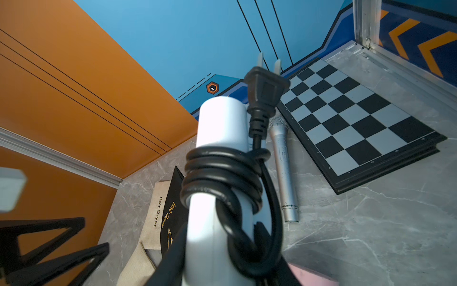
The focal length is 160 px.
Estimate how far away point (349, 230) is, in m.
0.265
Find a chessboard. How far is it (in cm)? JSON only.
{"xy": [360, 138], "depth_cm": 28.8}
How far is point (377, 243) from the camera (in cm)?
24.1
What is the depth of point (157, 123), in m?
0.655
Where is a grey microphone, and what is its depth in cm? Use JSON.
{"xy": [278, 128], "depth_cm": 39.4}
